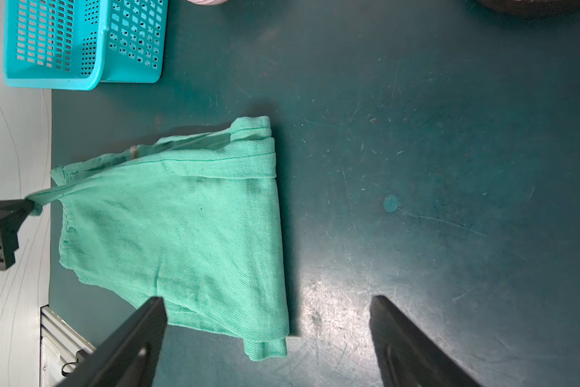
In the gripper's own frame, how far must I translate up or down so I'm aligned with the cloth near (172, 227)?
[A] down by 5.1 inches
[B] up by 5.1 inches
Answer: [A] down by 5.1 inches
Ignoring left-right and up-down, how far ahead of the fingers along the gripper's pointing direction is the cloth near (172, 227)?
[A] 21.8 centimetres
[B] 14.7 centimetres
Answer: [A] 21.8 centimetres
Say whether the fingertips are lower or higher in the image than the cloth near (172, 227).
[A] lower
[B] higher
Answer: [A] lower
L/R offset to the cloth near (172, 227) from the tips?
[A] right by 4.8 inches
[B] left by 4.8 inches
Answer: [B] left by 4.8 inches
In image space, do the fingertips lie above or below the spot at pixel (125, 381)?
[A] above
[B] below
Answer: [A] above
